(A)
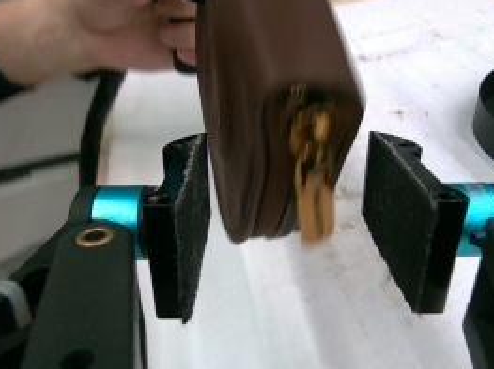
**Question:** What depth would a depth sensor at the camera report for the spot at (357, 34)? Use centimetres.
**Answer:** 49.9 centimetres

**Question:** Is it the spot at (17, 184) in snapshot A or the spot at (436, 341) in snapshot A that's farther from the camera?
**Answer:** the spot at (17, 184) in snapshot A

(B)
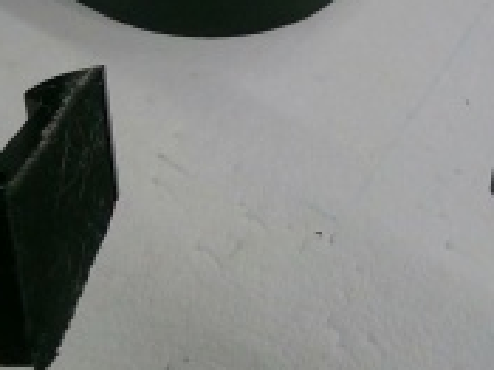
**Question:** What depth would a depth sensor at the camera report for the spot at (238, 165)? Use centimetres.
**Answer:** 21.3 centimetres

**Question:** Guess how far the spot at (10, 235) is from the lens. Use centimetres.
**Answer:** 7.6 centimetres

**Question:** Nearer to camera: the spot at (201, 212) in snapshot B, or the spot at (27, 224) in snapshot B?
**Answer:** the spot at (27, 224) in snapshot B

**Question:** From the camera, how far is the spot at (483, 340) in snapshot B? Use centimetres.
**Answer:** 17.8 centimetres

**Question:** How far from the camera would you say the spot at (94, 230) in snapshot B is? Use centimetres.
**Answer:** 10.5 centimetres

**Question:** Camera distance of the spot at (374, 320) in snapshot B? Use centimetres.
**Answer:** 18.0 centimetres

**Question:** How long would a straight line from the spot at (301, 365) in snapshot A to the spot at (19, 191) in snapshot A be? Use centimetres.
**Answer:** 147.2 centimetres

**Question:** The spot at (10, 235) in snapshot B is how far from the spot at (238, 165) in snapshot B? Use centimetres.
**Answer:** 14.1 centimetres

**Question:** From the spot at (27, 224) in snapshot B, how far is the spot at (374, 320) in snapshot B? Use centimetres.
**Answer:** 12.5 centimetres

